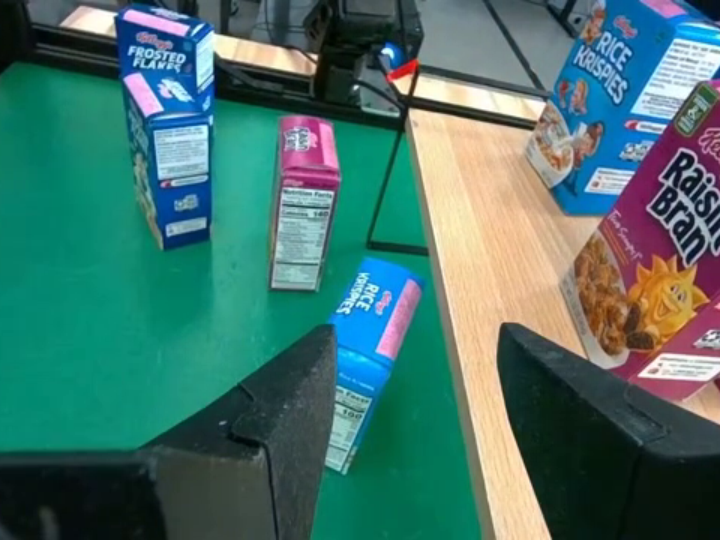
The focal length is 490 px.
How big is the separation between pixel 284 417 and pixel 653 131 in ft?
0.946

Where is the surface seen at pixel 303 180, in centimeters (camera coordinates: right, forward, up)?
(-3.8, 33.2, 6.0)

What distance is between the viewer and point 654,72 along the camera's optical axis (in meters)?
0.247

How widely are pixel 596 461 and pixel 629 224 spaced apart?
174mm

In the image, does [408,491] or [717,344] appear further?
[408,491]

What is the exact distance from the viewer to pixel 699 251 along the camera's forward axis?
0.174m

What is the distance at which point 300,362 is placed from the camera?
8.4cm

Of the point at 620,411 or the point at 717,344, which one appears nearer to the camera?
the point at 620,411

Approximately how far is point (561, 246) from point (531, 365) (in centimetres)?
22.5

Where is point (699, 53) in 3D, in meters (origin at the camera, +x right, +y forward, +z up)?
(0.174, 0.240, 0.111)

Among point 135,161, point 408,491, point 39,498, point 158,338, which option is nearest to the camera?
point 39,498

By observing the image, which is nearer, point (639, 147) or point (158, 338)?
point (639, 147)

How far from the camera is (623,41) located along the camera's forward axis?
27.0 cm

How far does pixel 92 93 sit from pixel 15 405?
383 mm

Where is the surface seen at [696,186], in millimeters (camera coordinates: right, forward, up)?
(127, 177, 31)

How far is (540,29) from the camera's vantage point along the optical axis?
3.899 m

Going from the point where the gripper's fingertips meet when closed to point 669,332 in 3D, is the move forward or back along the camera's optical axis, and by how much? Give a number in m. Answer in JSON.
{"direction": "forward", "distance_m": 0.076}

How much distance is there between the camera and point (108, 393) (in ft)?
1.066

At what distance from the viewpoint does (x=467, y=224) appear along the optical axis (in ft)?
0.939

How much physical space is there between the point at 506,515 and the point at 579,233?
0.620 ft

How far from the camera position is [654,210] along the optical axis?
0.197m

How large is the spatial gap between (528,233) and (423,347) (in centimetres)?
15.0

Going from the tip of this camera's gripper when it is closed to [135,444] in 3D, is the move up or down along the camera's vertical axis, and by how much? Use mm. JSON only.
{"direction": "down", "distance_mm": 90}

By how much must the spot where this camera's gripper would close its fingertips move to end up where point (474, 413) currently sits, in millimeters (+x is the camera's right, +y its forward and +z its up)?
(33, 95, -42)

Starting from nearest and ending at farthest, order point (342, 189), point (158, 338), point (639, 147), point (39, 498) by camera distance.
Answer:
1. point (39, 498)
2. point (639, 147)
3. point (158, 338)
4. point (342, 189)

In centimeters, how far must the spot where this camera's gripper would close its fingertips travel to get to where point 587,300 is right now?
16.0

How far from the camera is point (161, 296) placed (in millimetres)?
385
